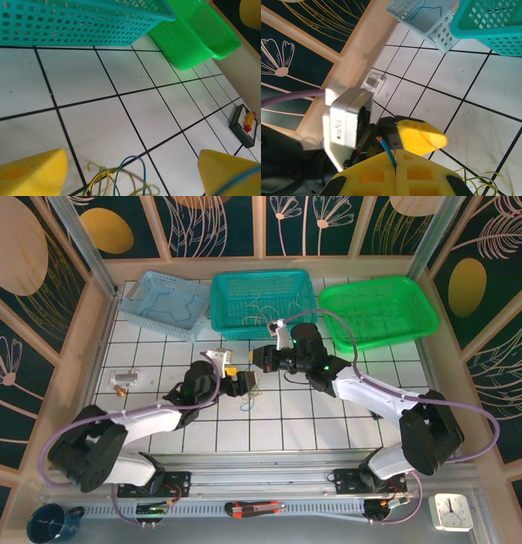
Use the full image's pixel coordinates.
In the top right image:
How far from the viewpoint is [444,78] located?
1.150 feet

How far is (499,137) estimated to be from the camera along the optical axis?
0.235 meters

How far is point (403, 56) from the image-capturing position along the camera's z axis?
49.8cm

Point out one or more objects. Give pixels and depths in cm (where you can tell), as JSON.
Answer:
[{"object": "blue cable", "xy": [388, 151]}, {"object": "wooden wall", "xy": [348, 61], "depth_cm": 64.8}]

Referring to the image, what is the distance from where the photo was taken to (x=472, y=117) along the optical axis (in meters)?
0.275

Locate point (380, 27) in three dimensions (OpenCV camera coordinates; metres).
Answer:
(-0.046, -0.299, 0.670)

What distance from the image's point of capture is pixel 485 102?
0.880 feet

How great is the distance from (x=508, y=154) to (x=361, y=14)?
631mm

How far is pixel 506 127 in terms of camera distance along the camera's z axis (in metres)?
0.233

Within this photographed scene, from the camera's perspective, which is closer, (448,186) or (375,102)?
(448,186)

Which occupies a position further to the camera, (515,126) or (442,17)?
(442,17)

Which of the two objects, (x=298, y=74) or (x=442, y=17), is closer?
(x=442, y=17)

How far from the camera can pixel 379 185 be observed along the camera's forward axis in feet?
0.190

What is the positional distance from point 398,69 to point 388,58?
3.40 inches

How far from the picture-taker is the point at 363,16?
2.043ft

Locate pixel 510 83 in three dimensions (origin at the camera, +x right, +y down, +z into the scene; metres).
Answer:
(0.188, -0.025, 0.253)

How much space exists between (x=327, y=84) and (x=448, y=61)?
467 mm

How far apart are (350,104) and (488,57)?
28.4 centimetres
